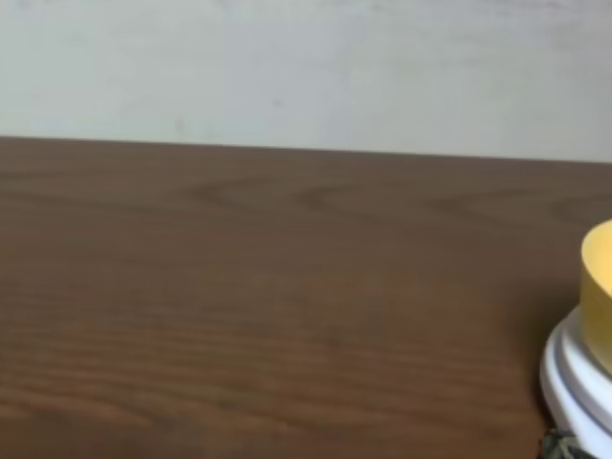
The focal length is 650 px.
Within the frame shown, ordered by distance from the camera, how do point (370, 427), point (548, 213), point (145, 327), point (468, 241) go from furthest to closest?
point (548, 213) > point (468, 241) > point (145, 327) > point (370, 427)

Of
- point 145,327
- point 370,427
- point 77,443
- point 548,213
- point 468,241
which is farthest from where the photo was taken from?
point 548,213

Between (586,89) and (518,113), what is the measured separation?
60mm

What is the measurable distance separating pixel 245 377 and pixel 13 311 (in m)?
0.149

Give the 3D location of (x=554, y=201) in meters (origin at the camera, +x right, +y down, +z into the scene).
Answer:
(0.204, -0.023, 0.571)

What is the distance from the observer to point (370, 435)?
0.321 meters

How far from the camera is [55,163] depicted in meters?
0.556

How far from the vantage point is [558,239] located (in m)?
0.515

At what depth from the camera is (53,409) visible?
0.309m

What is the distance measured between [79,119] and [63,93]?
0.090ft

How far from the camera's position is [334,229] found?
1.629 feet

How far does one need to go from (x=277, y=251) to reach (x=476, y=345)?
0.148 metres

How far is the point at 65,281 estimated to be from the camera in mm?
405

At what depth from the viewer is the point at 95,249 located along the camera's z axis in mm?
439

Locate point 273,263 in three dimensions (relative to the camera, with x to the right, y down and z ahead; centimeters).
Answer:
(-2.3, 2.4, 44.7)

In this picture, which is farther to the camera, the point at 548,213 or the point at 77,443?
the point at 548,213

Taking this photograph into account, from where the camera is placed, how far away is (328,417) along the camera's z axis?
32.8 centimetres

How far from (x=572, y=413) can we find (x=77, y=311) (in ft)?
0.894

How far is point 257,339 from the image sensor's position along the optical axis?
0.376m

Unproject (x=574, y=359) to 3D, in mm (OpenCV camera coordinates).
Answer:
(130, 64, 334)

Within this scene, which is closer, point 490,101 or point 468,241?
point 468,241

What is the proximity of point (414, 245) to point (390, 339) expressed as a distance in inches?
4.51

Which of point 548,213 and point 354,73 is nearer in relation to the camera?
point 548,213
